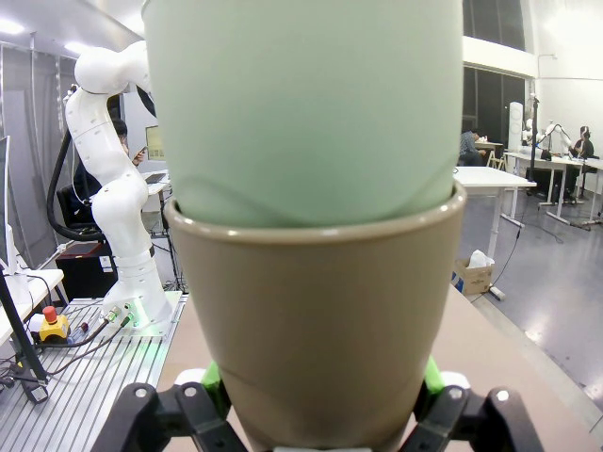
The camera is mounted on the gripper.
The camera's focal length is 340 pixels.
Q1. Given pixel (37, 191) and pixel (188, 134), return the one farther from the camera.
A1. Pixel (37, 191) is the more distant one.

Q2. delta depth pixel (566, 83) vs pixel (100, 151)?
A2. Pixel (566, 83) is farther by 3.55 meters.

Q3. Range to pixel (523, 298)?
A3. Somewhere near 2.16 meters.

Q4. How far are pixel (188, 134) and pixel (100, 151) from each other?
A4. About 0.77 meters apart.

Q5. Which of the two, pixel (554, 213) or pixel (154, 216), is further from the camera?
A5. The more distant is pixel (554, 213).

